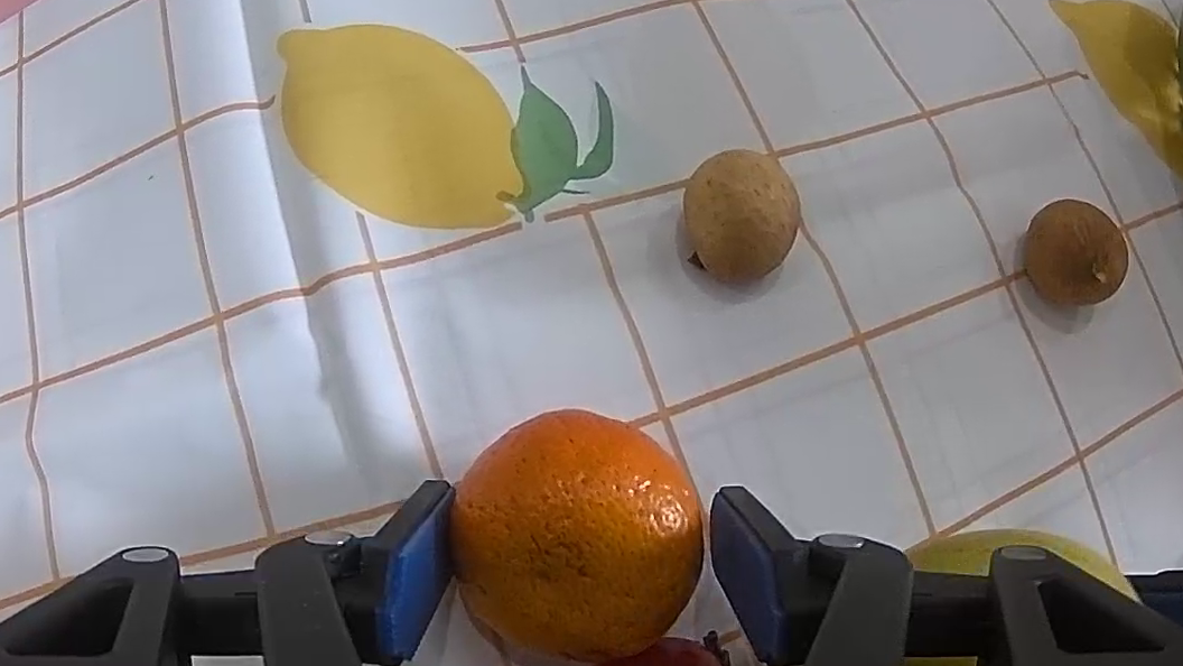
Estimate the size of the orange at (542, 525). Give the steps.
Actual span ≈ 4.1 cm
Edges: (454, 504), (700, 565)
Apparent span = √((700 − 454)² + (565 − 504)²) = 253 px
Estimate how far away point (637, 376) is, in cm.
17.4
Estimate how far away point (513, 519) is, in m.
0.126
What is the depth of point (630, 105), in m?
0.196
